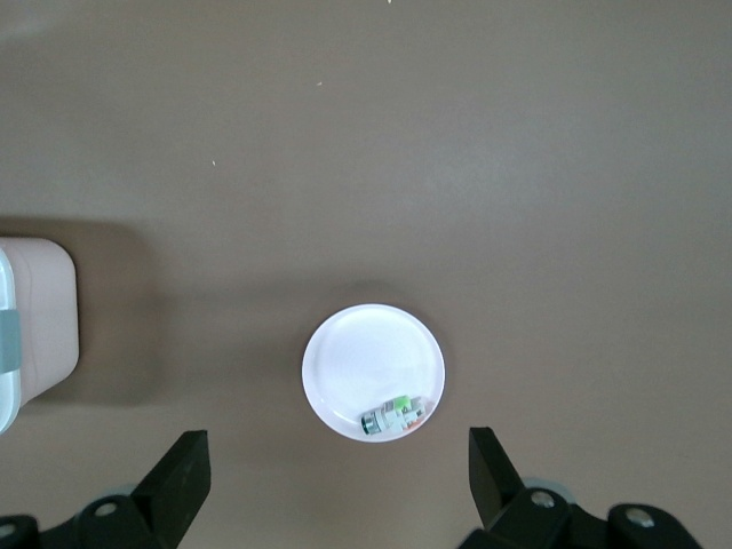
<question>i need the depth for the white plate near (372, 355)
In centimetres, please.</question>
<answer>58.3 centimetres</answer>
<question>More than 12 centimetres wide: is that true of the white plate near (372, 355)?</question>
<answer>Yep</answer>
